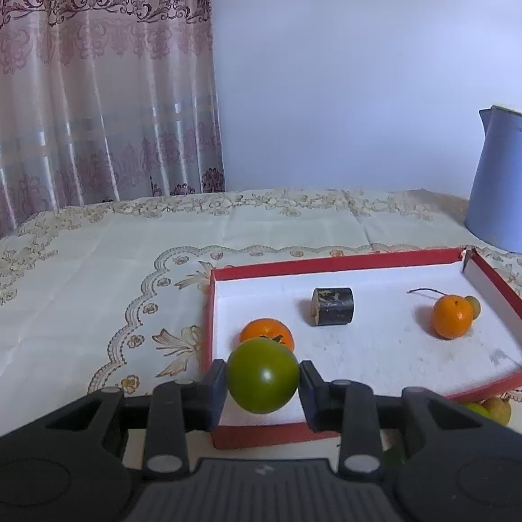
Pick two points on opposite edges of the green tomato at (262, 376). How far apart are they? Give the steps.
True size ≈ 3.2 cm
Edge pixels: (262, 337), (262, 413)
Size in pixels = 413 - 337 = 76 px
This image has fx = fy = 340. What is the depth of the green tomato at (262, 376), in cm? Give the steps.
Depth = focal length × true size / size in pixels = 340 × 3.2 / 76 = 14.3 cm
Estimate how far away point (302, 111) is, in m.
1.08
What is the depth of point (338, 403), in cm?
10.1
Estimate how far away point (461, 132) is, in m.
0.94
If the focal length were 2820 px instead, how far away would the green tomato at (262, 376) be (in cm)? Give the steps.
Depth = focal length × true size / size in pixels = 2820 × 3.2 / 76 = 118.7 cm
